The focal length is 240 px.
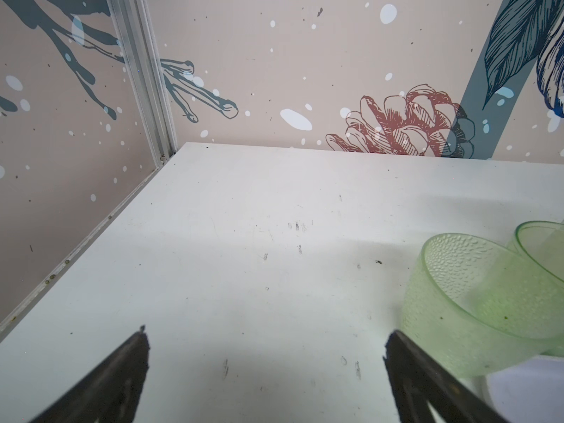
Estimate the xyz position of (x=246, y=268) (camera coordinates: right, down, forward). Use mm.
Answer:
(-38, 55, 248)

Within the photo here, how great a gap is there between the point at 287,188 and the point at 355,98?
0.212 m

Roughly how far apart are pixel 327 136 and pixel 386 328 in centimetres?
34.7

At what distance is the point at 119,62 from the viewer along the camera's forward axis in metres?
0.366

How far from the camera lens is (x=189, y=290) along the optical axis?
0.224 m

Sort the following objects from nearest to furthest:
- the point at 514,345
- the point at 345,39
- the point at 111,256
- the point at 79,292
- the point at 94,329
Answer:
the point at 514,345, the point at 94,329, the point at 79,292, the point at 111,256, the point at 345,39

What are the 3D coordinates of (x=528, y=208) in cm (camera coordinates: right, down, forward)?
(33.5, -0.4, 34.8)

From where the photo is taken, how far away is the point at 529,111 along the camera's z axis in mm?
428

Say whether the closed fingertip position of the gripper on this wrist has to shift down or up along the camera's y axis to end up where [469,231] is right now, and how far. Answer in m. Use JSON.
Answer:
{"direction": "up", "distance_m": 0.027}

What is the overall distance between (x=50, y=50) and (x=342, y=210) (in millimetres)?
403

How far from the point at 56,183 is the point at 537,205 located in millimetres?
645

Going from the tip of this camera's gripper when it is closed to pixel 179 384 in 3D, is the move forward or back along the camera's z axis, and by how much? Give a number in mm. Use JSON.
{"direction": "forward", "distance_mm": 74}

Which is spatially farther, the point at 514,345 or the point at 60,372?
the point at 60,372

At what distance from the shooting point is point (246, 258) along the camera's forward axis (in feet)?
0.845

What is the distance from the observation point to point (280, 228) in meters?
0.296

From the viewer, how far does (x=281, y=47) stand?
0.395 meters

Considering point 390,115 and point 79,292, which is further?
point 390,115

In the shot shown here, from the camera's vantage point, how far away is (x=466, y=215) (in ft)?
1.083

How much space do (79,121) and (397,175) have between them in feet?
1.574

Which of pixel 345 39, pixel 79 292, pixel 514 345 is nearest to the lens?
pixel 514 345

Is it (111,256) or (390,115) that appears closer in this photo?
(111,256)

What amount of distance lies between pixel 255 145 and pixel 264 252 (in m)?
0.282

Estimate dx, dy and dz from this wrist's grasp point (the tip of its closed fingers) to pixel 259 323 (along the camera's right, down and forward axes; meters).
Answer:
(-0.013, 0.041, 0.111)

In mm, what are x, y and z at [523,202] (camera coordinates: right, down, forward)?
(337, -12, 357)

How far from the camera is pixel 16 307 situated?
249mm

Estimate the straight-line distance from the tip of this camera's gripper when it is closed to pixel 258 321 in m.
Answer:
0.119

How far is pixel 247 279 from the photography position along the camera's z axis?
0.238 m
